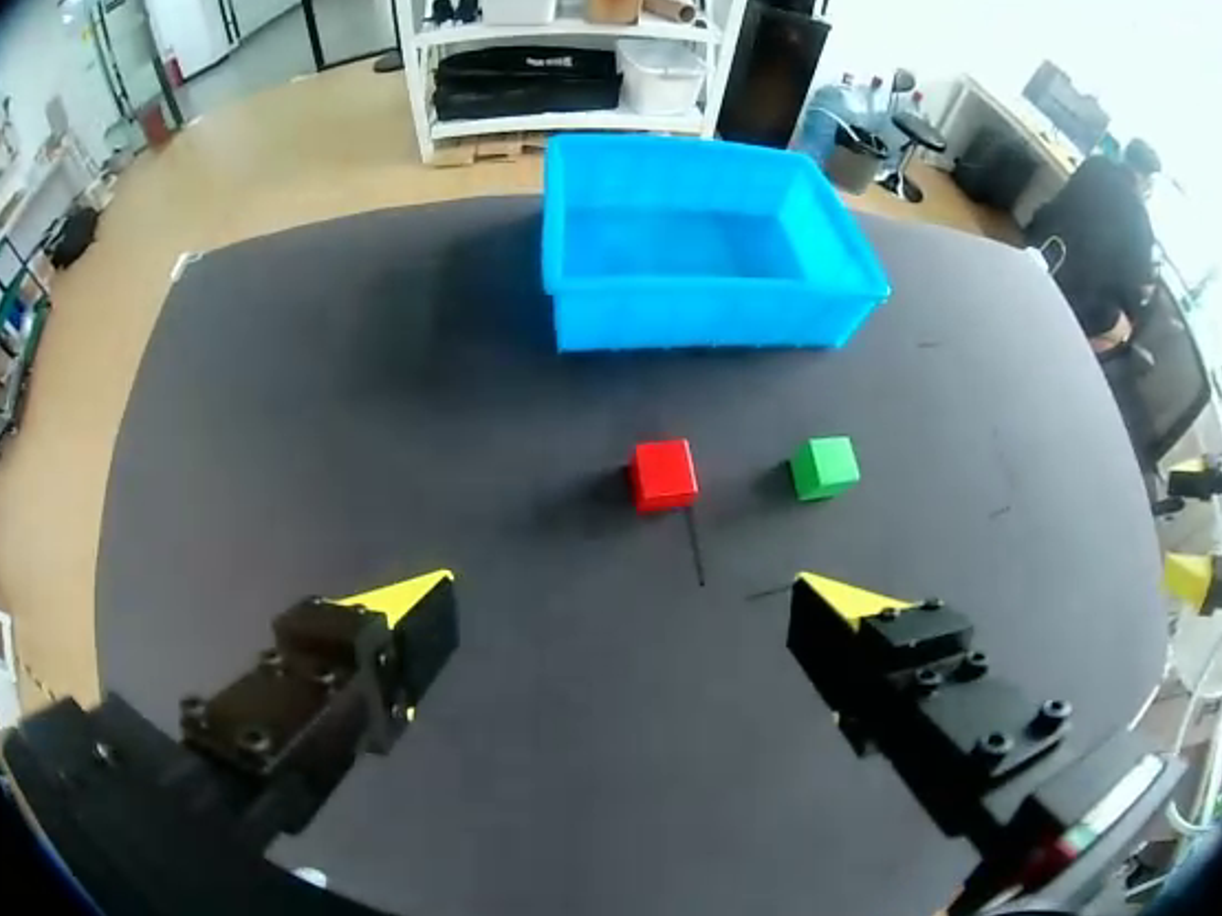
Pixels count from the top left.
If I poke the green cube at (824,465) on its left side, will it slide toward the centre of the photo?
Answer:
no
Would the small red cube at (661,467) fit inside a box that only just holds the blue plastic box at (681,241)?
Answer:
yes
